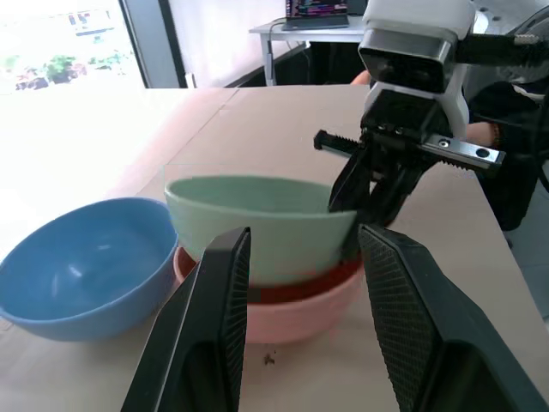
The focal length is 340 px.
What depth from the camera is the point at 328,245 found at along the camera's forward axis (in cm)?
17.6

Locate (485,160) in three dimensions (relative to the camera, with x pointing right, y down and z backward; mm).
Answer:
(105, -23, -167)

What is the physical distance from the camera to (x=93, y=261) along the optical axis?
30.1 cm

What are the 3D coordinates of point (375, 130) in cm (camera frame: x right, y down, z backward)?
(5.8, -4.4, -19.6)

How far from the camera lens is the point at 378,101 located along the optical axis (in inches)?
7.90

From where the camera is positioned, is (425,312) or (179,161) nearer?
(425,312)

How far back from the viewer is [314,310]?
0.580 feet

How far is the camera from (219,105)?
635 millimetres

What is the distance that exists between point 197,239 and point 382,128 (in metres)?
0.12

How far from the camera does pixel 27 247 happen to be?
0.896 ft

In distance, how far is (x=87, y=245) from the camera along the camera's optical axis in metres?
0.30

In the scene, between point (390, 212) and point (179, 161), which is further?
point (179, 161)

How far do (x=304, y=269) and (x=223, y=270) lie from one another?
111 mm

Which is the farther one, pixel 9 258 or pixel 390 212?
pixel 9 258

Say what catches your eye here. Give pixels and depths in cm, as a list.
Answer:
- salmon-pink plastic bowl [297,311]: 17.2 cm

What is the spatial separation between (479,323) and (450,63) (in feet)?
0.49

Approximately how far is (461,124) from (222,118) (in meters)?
0.44

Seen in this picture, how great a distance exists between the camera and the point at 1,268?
0.25m
